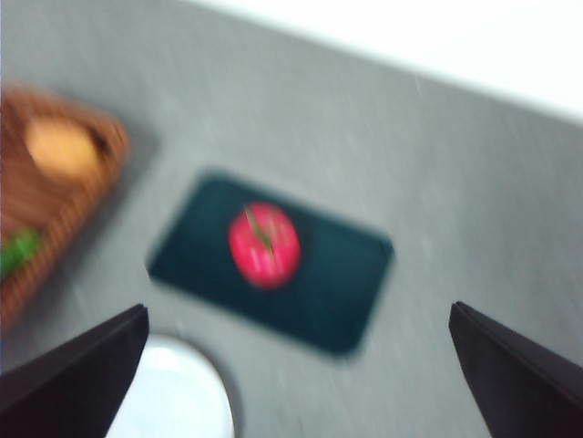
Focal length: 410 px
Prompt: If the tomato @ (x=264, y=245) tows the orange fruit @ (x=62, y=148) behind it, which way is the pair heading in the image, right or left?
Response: right

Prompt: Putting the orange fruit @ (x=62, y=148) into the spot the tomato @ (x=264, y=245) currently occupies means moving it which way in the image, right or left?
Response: right

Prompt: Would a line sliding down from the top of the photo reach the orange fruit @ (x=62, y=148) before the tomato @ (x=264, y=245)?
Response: yes

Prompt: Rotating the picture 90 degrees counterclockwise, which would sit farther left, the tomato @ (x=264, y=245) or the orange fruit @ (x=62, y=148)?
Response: the orange fruit

